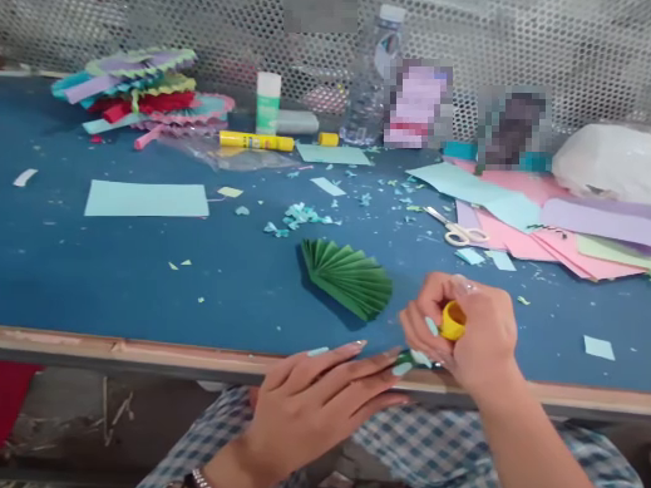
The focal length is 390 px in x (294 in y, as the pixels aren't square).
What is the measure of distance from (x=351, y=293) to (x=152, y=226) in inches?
8.34

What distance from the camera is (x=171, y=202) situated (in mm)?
434

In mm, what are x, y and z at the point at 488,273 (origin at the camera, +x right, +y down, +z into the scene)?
(178, 43, 409)

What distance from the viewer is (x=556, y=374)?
0.965 ft

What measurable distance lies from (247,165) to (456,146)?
0.411 metres

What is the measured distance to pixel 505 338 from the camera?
0.203 m

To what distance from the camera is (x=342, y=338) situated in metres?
0.299

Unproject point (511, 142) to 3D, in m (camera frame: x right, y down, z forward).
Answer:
(0.308, -0.220, 0.639)

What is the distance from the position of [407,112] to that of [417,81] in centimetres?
6.0

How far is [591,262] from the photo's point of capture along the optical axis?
1.472ft

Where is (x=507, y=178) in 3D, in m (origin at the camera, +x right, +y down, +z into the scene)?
(0.301, -0.140, 0.632)

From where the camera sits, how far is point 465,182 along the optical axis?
600mm

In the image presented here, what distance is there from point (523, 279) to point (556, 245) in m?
0.113

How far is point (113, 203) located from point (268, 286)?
202 mm

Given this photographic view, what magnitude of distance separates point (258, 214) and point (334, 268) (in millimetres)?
133

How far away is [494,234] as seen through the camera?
477 mm

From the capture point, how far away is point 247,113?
0.725 metres

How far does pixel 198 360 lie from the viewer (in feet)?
0.905
